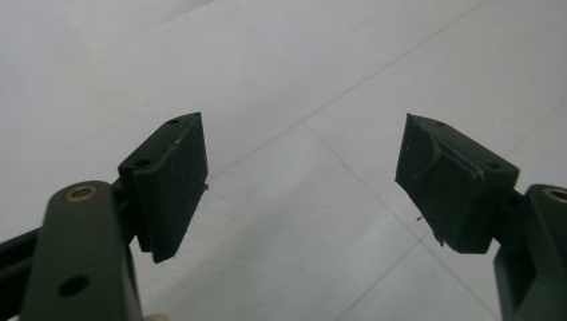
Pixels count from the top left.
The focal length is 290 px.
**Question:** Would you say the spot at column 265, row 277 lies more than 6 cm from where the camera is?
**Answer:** yes

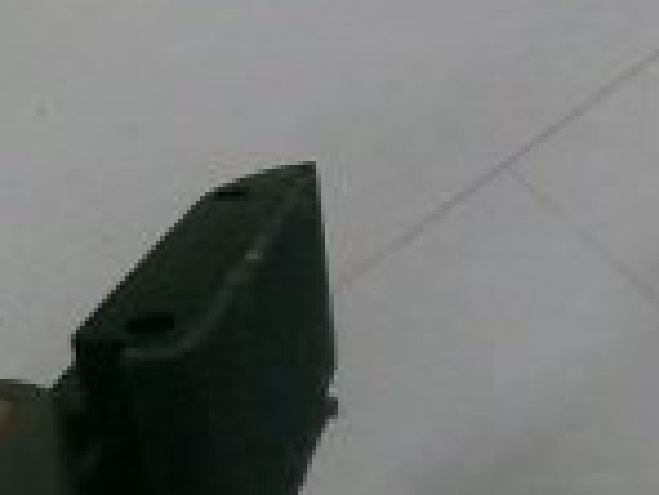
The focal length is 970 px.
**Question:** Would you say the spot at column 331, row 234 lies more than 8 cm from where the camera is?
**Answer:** yes

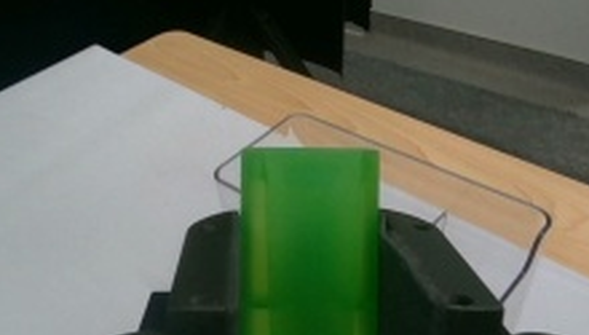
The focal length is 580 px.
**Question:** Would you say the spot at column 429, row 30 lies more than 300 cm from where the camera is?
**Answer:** no

